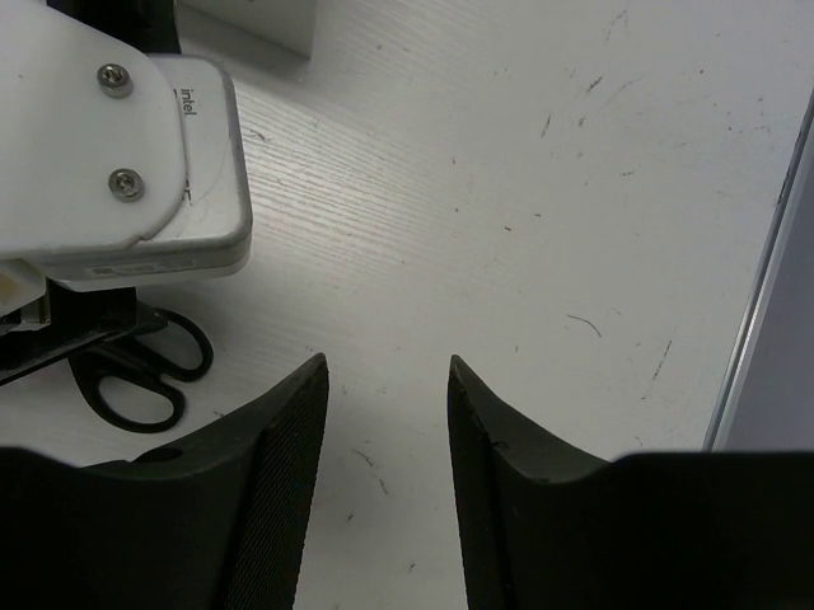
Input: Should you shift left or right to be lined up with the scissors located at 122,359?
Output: Left.
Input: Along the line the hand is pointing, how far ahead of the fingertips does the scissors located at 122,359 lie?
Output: 5.9 centimeters.
